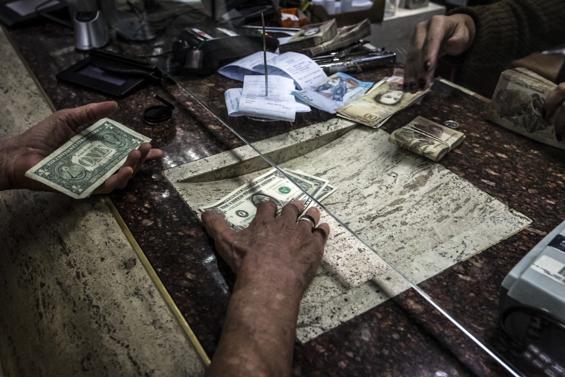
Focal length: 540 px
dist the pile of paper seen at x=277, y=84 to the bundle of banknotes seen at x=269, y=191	0.158 m
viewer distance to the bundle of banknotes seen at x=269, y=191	0.724 m
